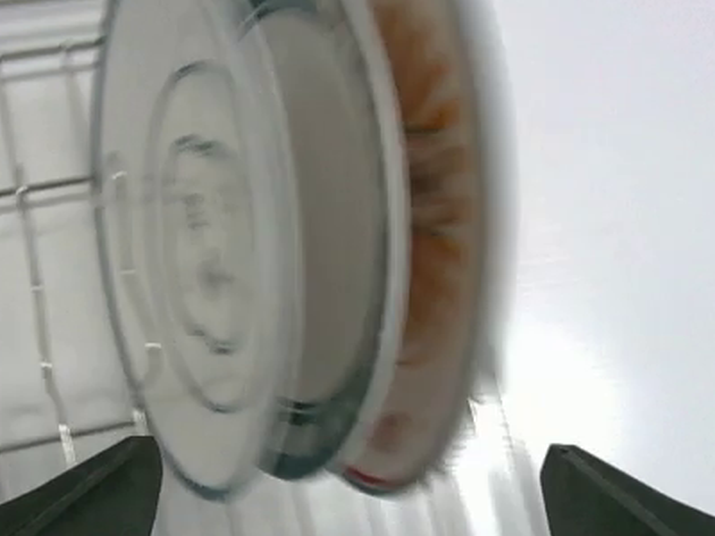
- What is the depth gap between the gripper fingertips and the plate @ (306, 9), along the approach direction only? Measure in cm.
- Approx. 11.1 cm
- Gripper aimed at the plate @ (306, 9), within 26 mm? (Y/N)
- N
